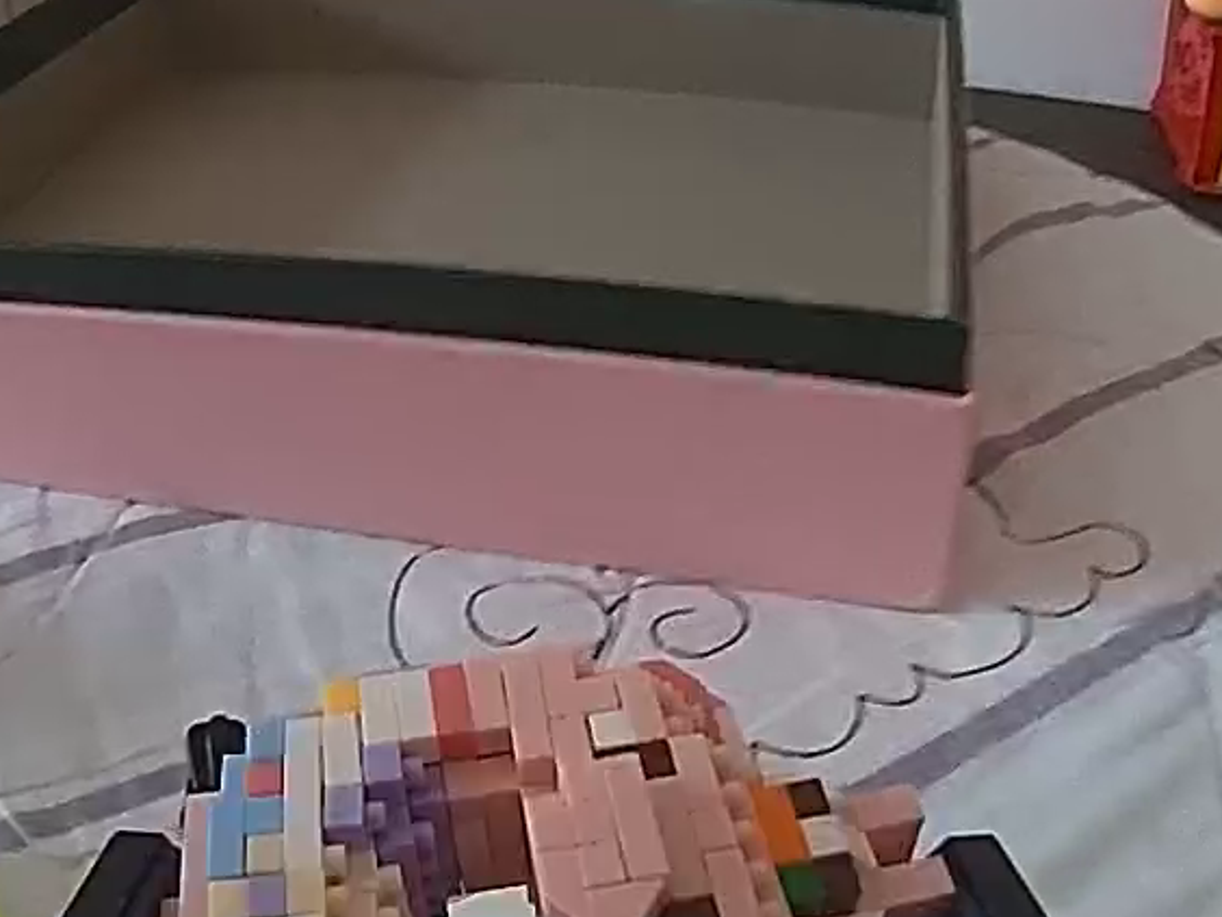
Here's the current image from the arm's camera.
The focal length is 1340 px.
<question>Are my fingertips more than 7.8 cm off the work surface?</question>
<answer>no</answer>
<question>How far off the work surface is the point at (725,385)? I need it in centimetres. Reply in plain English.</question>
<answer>Its height is 4.1 cm.</answer>
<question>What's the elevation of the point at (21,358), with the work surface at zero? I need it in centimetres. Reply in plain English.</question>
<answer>Its height is 3.3 cm.</answer>
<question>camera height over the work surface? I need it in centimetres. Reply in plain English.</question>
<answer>The camera is at 16.5 cm.</answer>
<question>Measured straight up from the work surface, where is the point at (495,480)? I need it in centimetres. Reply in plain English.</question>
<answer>It's 1.6 cm up.</answer>
